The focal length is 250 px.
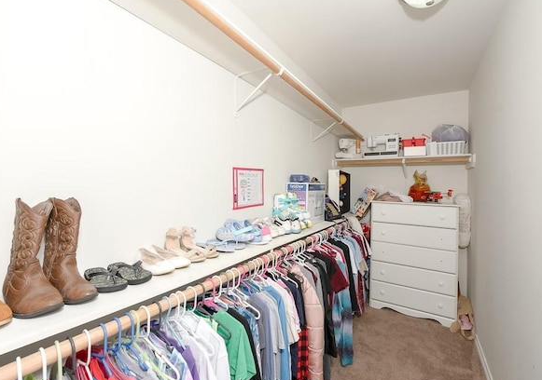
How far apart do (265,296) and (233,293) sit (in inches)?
5.7

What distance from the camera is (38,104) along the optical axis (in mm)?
794

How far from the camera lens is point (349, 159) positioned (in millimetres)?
2960

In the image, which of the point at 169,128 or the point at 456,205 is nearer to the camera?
the point at 169,128

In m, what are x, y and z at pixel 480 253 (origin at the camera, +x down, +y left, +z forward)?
(0.49, -1.62, 1.85)

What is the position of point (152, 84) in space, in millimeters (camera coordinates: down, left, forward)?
(-481, 536, 1120)

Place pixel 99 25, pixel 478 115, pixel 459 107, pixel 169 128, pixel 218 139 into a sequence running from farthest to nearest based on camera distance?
pixel 459 107 > pixel 478 115 > pixel 218 139 > pixel 169 128 > pixel 99 25

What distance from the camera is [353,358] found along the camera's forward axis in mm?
1788

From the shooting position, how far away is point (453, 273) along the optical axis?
2.17 m

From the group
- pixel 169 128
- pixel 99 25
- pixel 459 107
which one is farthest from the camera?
pixel 459 107

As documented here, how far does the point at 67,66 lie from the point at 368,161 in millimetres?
2694

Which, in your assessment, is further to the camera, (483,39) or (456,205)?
(456,205)

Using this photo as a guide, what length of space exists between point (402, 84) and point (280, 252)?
210 centimetres

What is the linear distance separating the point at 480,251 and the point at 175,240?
7.19ft

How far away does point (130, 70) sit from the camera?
3.40 ft

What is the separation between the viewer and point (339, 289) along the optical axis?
150 cm

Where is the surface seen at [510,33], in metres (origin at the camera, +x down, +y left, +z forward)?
(-0.81, -1.24, 1.21)

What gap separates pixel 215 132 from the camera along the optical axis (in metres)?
1.45

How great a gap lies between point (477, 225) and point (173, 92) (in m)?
2.45

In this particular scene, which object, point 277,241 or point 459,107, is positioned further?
point 459,107

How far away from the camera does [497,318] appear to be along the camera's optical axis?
4.65 feet

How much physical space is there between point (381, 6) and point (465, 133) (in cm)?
173

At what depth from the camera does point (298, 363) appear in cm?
129
